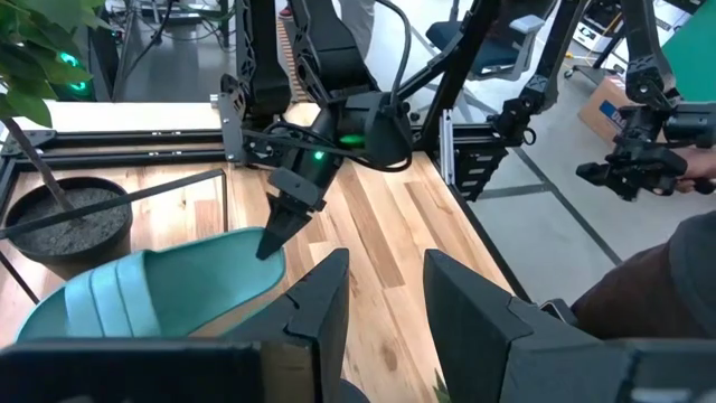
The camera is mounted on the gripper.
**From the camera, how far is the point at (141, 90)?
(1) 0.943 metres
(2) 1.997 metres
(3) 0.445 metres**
(2) 1.997 metres

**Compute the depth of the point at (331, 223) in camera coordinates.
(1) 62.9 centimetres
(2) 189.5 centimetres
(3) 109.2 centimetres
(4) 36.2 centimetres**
(1) 62.9 centimetres

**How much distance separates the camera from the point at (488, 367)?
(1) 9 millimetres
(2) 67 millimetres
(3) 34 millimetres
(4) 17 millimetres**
(2) 67 millimetres

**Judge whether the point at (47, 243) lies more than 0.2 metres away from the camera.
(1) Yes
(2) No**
(1) Yes

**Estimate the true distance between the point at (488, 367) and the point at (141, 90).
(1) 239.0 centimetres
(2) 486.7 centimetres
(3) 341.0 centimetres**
(1) 239.0 centimetres

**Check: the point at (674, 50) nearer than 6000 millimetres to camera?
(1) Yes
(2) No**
(1) Yes

